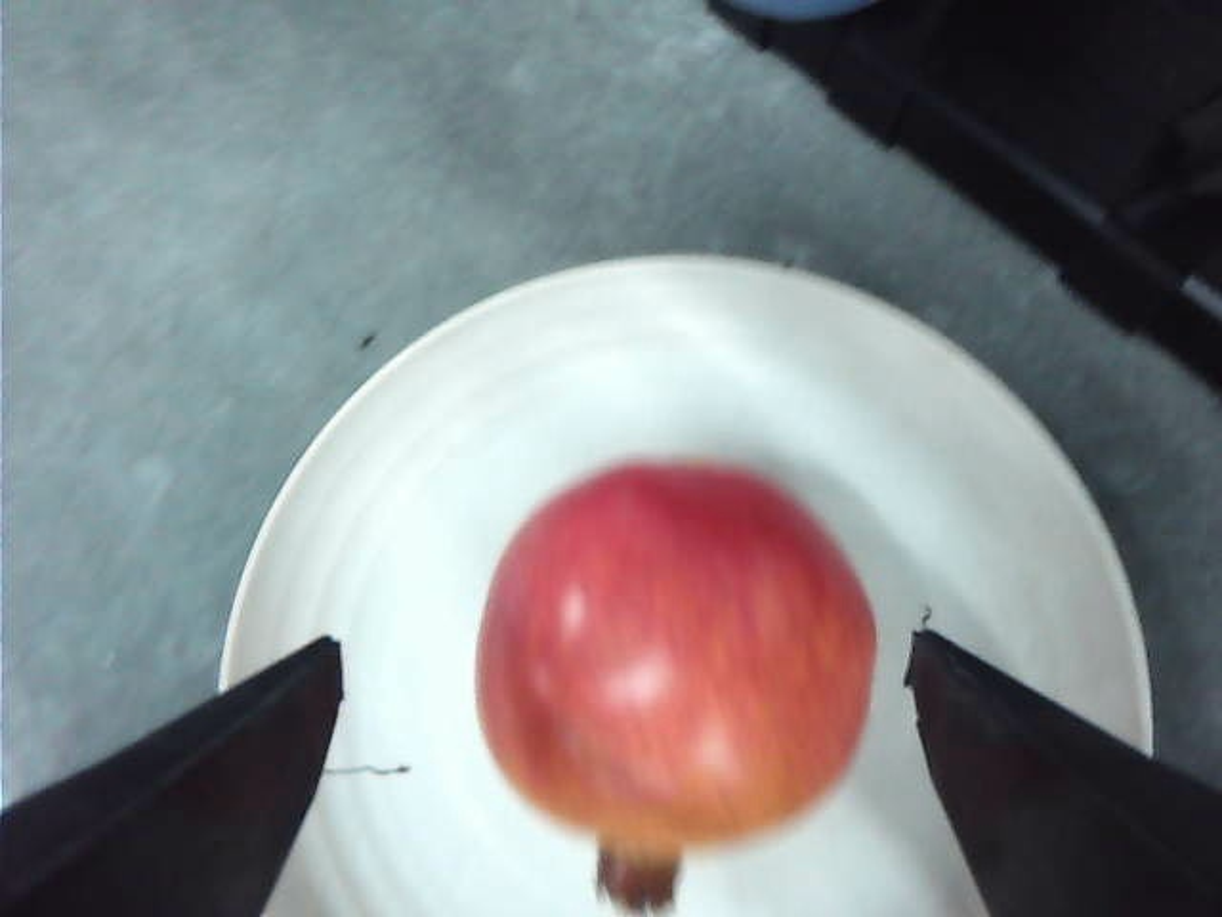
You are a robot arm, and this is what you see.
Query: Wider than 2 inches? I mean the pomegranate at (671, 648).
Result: yes
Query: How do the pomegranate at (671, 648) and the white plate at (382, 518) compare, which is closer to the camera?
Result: The pomegranate.
